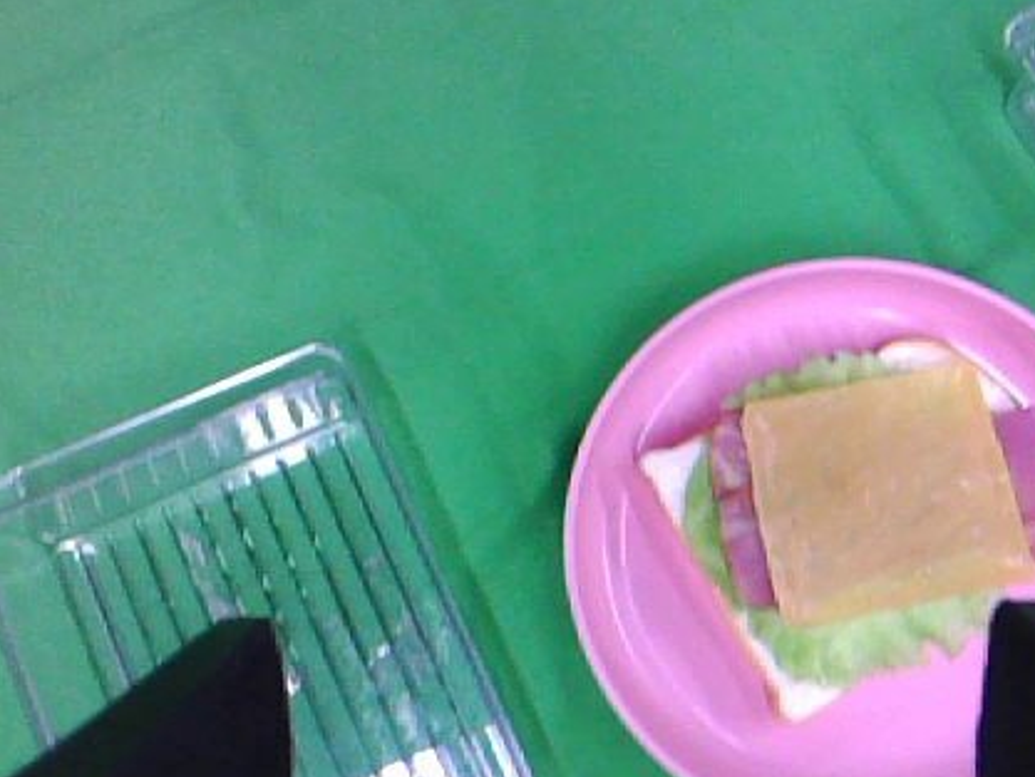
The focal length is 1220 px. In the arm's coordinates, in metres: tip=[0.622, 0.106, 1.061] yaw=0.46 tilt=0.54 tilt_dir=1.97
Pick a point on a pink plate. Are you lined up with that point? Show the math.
Pink plate: pixel (872, 773)
Going straight down, the gripper lands at: (577, 621)
Offset right in the image ≈ 0.105 m
Offset up in the image ≈ -0.051 m
Image right, in the arm's axes = (cos(yaw), sin(yaw)) = (cos(0.46), sin(0.46)) = (0.896, 0.444)
Image up, in the arm's axes = (-sin(yaw), cos(yaw)) = (-0.444, 0.896)
Move = offset right · image right + offset up · image up = 0.105 · (0.896, 0.444) + (-0.051) · (-0.444, 0.896) = (0.117, 0.001) m
New position = tip + move = (0.622, 0.106) + (0.117, 0.001) = (0.739, 0.107) m
Length of the move = √(0.117² + 0.001²) = 0.117 m
Lined up (within 0.02 m)? 0.117 ≥ 0.02, so no
